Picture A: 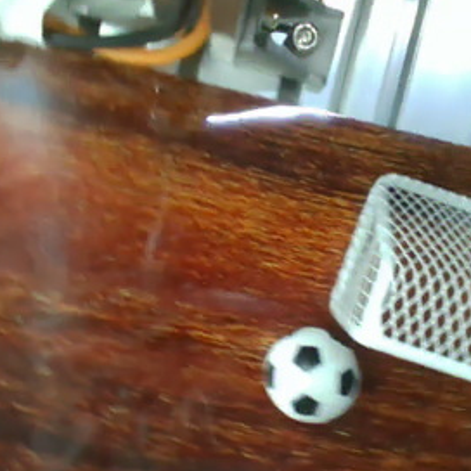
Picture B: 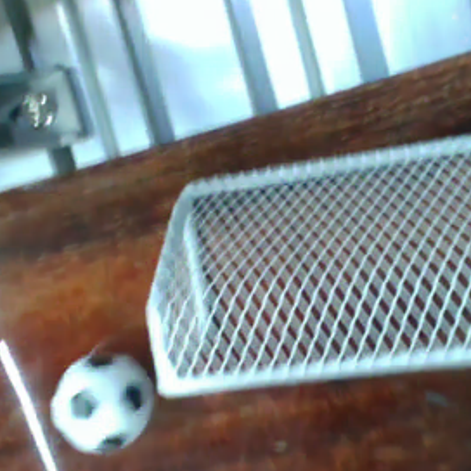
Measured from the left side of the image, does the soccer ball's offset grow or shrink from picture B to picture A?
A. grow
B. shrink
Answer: A
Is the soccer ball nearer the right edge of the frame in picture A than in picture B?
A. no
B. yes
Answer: B
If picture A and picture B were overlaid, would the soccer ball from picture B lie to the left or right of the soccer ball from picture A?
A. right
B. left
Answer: B
